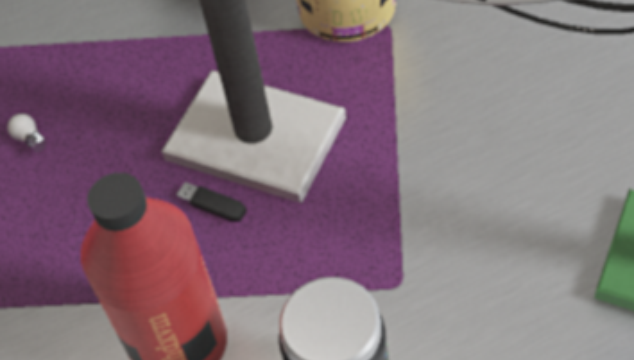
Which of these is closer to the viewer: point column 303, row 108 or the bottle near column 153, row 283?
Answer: The bottle near column 153, row 283
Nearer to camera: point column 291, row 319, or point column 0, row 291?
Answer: Point column 291, row 319
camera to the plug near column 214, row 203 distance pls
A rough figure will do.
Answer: 813 mm
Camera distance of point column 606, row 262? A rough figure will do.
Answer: 750 mm
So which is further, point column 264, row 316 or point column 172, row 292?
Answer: Point column 264, row 316
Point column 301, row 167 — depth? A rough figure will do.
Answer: 817 mm
